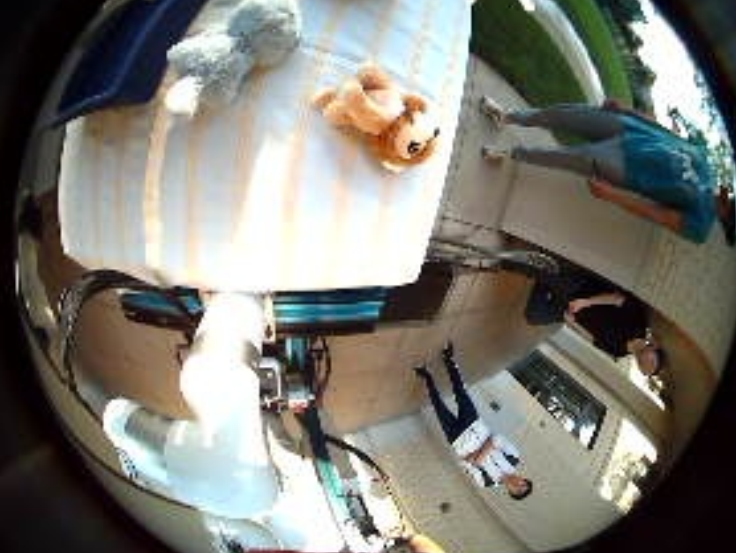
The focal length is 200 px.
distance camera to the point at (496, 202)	51 inches
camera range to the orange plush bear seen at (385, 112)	6 inches
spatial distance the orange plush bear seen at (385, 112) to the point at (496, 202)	62 inches
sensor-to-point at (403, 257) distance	12 inches
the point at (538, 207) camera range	43 inches
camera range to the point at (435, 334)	71 inches
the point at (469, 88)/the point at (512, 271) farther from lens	the point at (512, 271)
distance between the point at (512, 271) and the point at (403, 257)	65 inches
